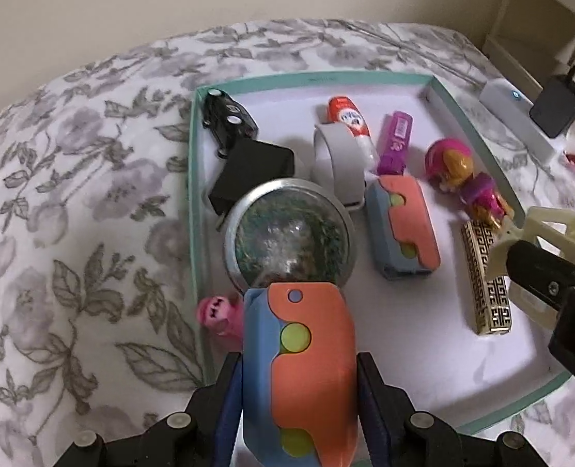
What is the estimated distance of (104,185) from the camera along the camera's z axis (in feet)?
0.793

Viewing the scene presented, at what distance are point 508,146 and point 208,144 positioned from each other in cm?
29.6

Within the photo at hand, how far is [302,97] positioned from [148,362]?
0.254m

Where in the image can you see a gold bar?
[486,288]

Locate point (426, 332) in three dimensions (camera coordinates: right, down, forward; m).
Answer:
(0.087, 0.059, 0.176)

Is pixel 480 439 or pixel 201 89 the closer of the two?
pixel 480 439

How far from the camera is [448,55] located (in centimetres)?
36.3

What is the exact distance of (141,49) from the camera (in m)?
0.368

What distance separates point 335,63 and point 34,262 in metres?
0.360

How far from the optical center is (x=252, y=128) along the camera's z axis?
0.228m

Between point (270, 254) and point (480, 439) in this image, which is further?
point (270, 254)

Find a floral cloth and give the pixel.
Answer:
[13,235]

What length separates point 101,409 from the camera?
0.154 metres

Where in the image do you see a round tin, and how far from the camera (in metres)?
(290,240), 0.165 metres

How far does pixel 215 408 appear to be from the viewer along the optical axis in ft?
0.251

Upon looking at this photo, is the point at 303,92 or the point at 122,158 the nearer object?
the point at 122,158

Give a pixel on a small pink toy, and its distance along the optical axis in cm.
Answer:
[217,313], 14.4 cm

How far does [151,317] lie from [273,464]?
0.432 feet

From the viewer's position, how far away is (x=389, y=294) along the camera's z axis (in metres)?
0.188

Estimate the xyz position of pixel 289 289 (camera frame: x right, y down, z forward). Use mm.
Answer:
(1, 20, 112)

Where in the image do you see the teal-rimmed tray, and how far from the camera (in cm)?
(525, 405), 12.4 cm

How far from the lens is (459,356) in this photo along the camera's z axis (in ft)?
0.549
